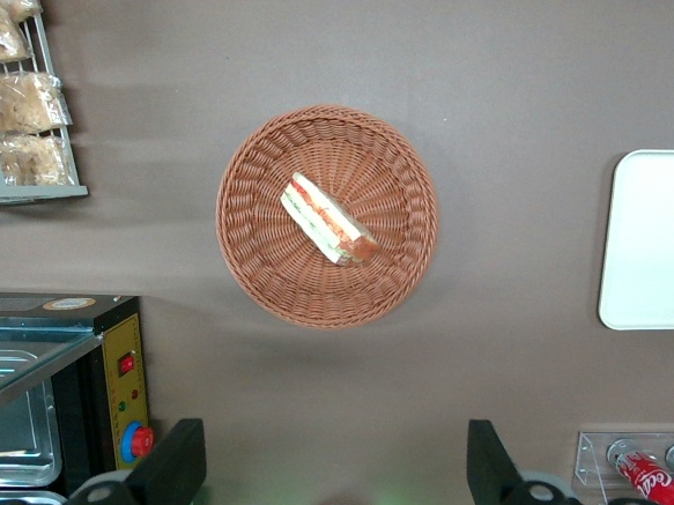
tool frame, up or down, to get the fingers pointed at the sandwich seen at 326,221 You'd move up.
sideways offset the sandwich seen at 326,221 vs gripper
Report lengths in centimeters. Around 4.2 centimeters to the left.
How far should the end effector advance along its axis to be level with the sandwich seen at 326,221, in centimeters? 39.8 centimeters forward.
